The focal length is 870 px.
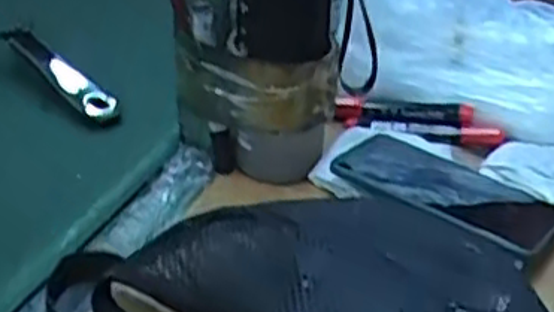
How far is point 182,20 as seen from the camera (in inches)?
25.82

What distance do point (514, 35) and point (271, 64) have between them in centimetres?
23.7

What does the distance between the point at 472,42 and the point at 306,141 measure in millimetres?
187

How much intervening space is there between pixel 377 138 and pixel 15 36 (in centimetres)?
38.3

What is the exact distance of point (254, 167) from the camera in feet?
2.306

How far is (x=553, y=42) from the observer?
73.8 cm

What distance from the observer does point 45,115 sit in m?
0.768

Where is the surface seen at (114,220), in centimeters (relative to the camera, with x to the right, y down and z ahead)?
(-11.8, 4.7, 63.9)

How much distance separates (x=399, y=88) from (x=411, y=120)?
0.029 m

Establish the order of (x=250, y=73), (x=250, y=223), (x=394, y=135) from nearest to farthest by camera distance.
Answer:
1. (x=250, y=223)
2. (x=250, y=73)
3. (x=394, y=135)

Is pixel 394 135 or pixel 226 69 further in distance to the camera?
pixel 394 135

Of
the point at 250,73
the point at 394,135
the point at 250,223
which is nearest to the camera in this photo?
the point at 250,223

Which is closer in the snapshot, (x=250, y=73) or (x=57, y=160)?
(x=250, y=73)

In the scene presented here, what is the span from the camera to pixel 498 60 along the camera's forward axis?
72.5 cm

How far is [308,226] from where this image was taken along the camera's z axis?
0.485 meters

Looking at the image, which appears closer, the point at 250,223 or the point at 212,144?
the point at 250,223

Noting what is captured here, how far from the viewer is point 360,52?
74.5 cm

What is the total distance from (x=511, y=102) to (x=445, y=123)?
2.28 inches

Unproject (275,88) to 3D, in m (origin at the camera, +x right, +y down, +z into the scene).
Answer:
(-0.001, -0.050, 0.640)

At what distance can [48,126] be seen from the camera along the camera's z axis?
2.516ft

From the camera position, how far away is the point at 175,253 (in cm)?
51.7

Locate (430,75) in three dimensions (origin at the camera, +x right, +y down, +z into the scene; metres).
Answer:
(0.133, -0.070, 0.742)

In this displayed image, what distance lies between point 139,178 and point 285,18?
0.554ft
